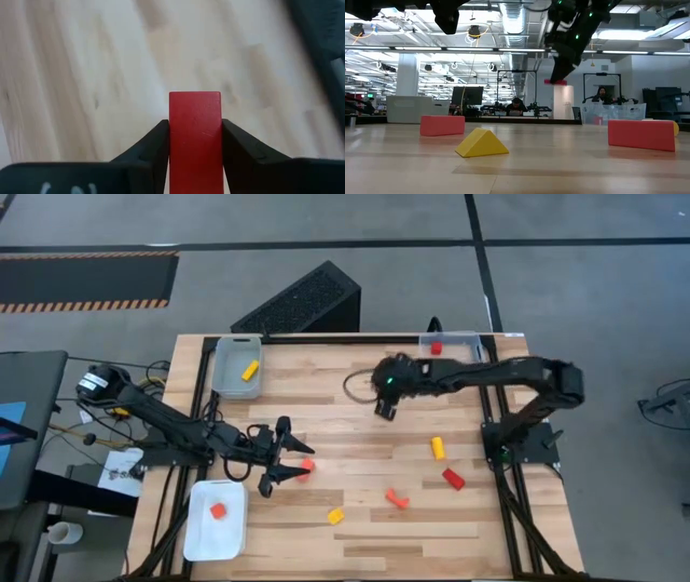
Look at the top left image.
Query: From the hand camera, give the red block at (195, 124)'s vertical offset from the gripper centerline. Reply in plain English.
Result: Relative to where the jaws point in the wrist view, the red block at (195, 124) is 0.9 centimetres up.
